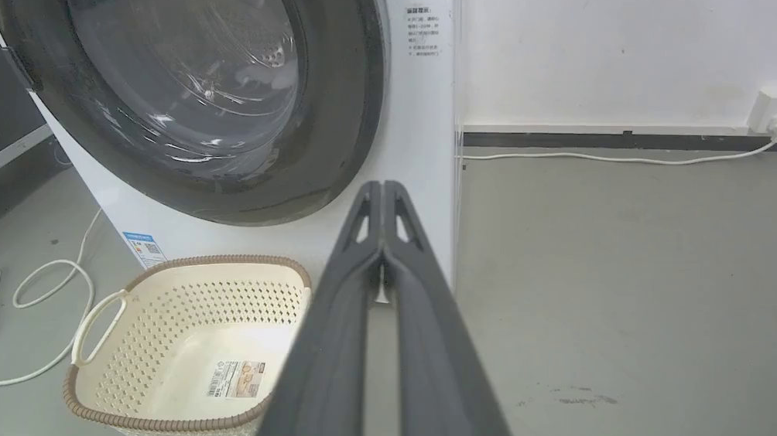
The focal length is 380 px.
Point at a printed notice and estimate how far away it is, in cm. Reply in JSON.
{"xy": [236, 381], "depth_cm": 58.4}
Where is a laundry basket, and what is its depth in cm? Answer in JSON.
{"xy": [174, 379], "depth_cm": 59.6}
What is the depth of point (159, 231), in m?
0.668
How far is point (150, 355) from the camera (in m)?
0.593
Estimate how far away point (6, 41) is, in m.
0.451
